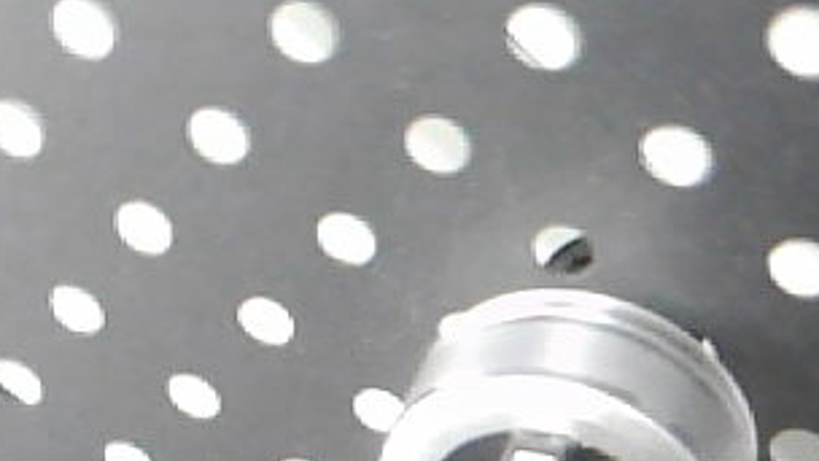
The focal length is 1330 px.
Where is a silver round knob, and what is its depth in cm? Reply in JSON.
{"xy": [594, 389], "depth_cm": 12.2}
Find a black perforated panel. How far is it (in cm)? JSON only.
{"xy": [66, 57], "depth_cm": 13.7}
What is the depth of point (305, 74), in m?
0.131
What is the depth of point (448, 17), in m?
0.125
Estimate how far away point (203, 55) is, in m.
0.133
